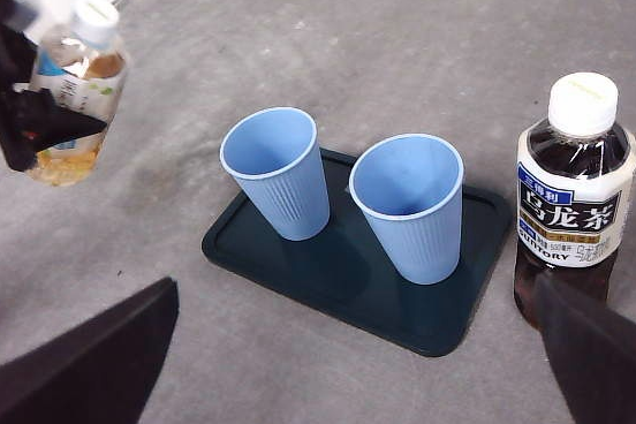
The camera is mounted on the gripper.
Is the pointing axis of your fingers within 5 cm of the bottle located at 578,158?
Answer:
no
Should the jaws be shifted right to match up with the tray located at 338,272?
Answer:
no
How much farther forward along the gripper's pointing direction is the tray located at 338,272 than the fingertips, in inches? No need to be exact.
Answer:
11 in in the pointing direction.
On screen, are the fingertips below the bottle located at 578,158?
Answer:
Yes.
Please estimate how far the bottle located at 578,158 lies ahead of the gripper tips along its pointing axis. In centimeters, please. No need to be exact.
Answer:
14 cm forward.
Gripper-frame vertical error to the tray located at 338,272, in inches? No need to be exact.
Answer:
Move the gripper 7 in down.
